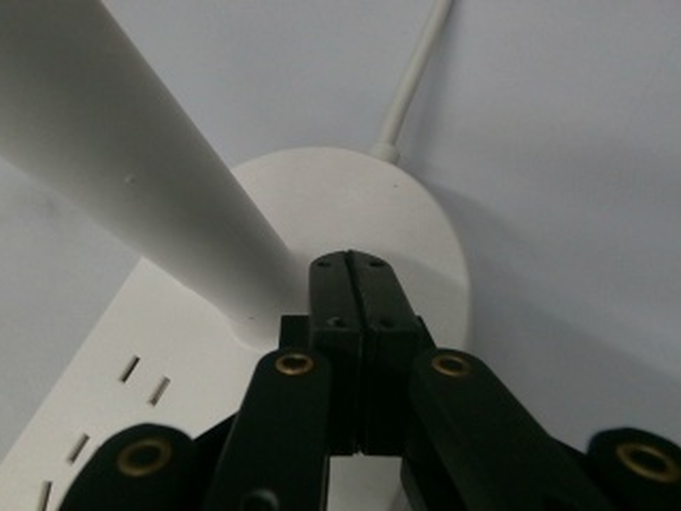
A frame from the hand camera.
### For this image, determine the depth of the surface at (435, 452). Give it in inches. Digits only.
2.6

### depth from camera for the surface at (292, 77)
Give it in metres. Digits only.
0.195

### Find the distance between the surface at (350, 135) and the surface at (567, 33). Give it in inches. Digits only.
3.3

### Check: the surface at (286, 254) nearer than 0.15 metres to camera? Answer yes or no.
yes

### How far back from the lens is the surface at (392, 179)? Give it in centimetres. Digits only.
13.1

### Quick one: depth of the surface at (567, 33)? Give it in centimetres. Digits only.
17.0

